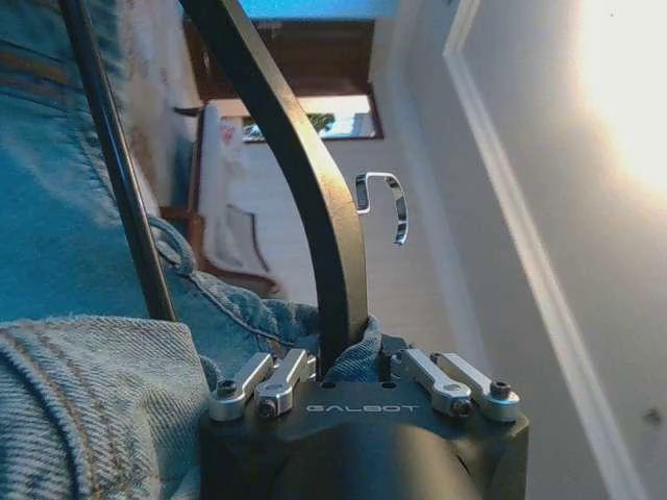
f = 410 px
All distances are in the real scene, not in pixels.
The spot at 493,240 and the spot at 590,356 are 1.07 m apart.
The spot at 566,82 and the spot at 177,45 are 3.28 m apart.
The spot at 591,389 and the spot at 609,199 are 1.07 m apart.
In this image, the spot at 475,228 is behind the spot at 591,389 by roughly 1.08 m.
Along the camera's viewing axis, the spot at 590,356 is 2.35 m out.
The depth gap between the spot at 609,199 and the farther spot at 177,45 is 1.65 m.
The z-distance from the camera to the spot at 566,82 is 2.38 m.
